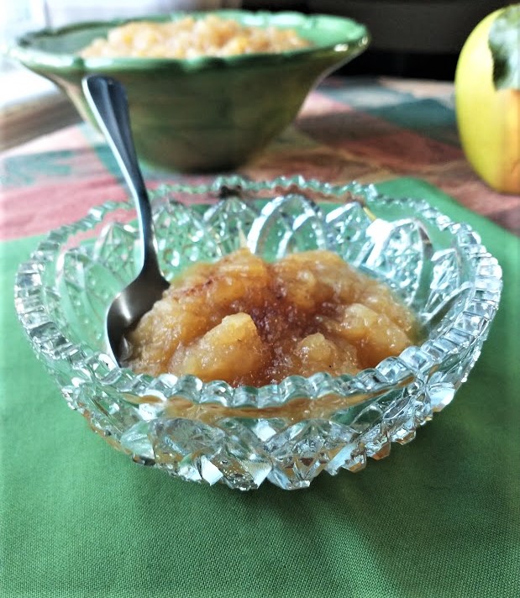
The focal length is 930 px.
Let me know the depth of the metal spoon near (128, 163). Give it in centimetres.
34.4 cm.
